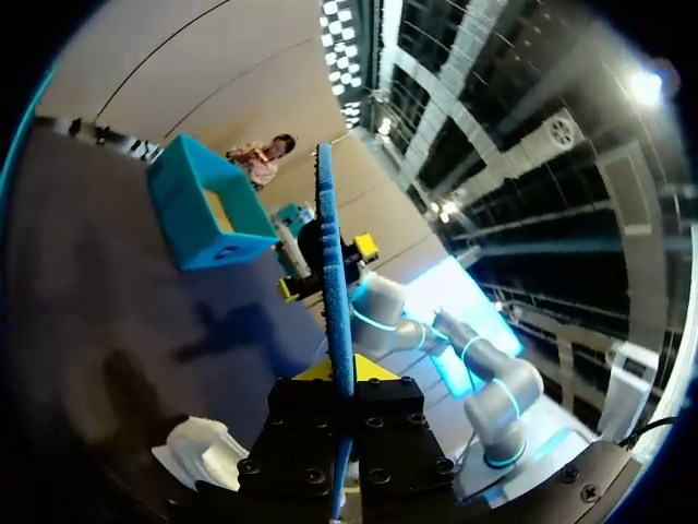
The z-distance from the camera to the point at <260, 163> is 174 centimetres.
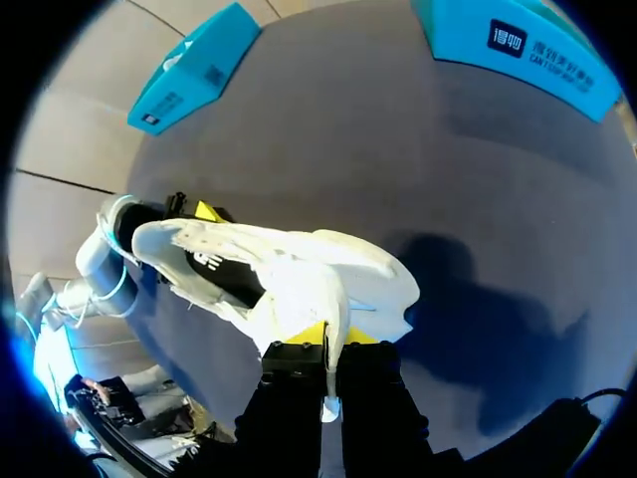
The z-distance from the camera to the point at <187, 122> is 35 centimetres.
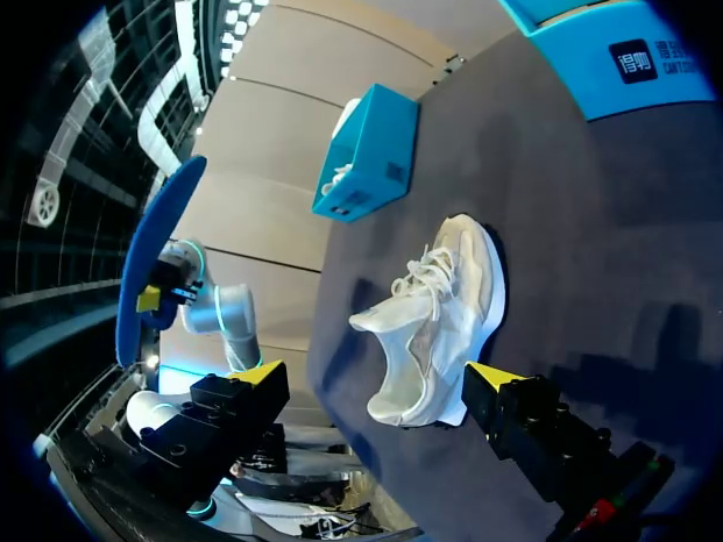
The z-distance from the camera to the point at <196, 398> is 7 centimetres.
